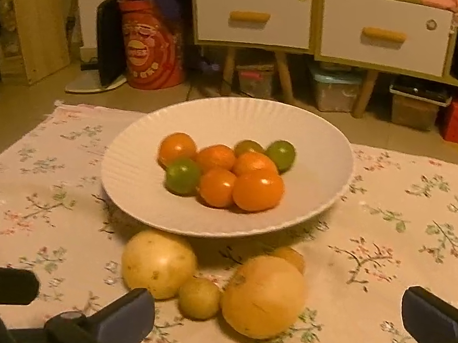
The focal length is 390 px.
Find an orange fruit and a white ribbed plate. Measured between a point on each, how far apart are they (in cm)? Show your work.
Orange fruit: pixel (259, 189), depth ≈ 28.1 cm
White ribbed plate: pixel (317, 180), depth ≈ 31.5 cm
Offset in the image plane ≈ 4.6 cm
Depth offset = 31.5 - 28.1 = 3.4 cm
Distance = sqrt(offset in the image plane^2 + depth offset^2) = sqrt(4.6^2 + 3.4^2) = 5.7 cm
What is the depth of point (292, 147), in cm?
33.6
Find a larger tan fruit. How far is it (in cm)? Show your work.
Pixel: (265, 295)
Edges: (240, 334), (288, 262)
Apparent span = sqrt((288 - 240)^2 + (334 - 262)^2) = 87 px
Actual span ≈ 5.0 cm
Distance = focal length * actual span / apparent span = 390 * 5.0 / 87 = 22.4 cm
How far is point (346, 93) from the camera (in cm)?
116.6
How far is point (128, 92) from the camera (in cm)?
133.1
